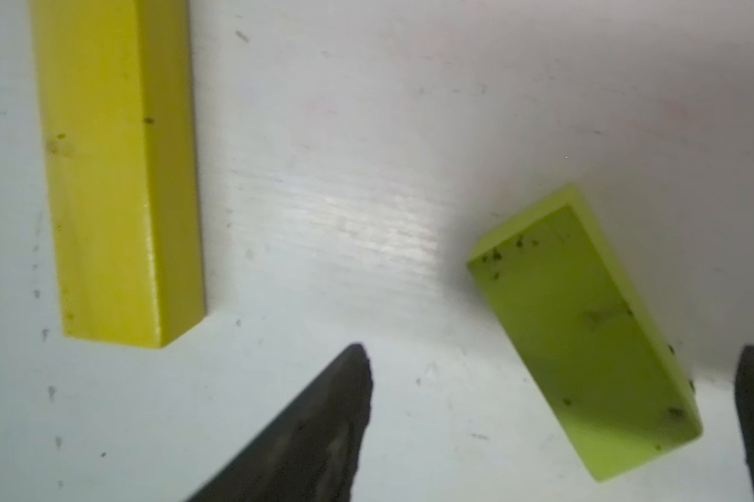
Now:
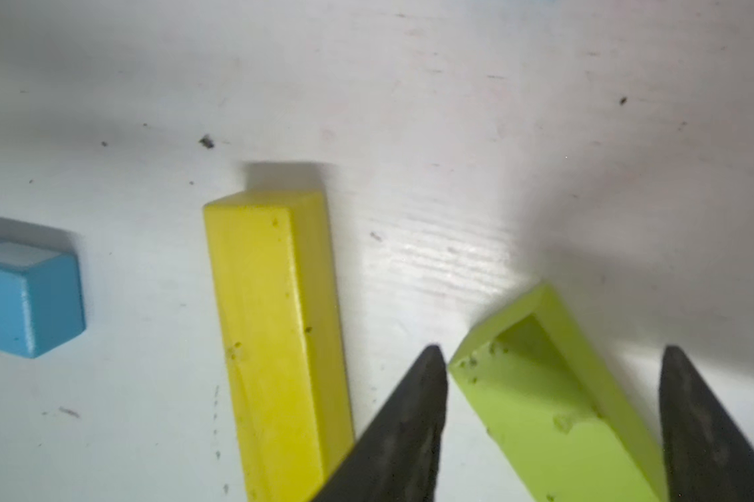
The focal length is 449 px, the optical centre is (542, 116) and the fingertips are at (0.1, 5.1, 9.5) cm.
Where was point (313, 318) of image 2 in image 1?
[156, 109]
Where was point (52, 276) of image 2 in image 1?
out of view
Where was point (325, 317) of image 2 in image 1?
[172, 115]
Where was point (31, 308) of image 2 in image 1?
out of view
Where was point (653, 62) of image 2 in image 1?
out of view
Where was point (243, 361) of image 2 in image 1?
[67, 157]
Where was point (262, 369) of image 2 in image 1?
[90, 169]
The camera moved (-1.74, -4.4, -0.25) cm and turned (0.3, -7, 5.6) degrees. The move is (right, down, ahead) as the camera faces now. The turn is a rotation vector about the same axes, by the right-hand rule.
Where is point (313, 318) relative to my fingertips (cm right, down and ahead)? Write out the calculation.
Match in image 1: (156, 109)
Lens distortion: small, but non-square pixels can throw off triangulation
Estimated depth ≈ 12.5 cm
Right of the camera ≈ -6.4 cm
Down from the camera ≈ 5.3 cm
Offset = (right, down, depth) - fingertips = (-6.4, 5.3, 12.5) - (0.1, 5.1, 9.5) = (-6.5, 0.2, 3.0) cm
Would closing now pinch that exact spot? no
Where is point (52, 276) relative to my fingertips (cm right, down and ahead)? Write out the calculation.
Match in image 1: out of view, so can't triangulate
Estimated depth ≈ 14.7 cm
Right of the camera ≈ -16.1 cm
Down from the camera ≈ 4.9 cm
Offset = (right, down, depth) - fingertips = (-16.1, 4.9, 14.7) - (0.1, 5.1, 9.5) = (-16.2, -0.2, 5.2) cm
Would closing now pinch that exact spot? no
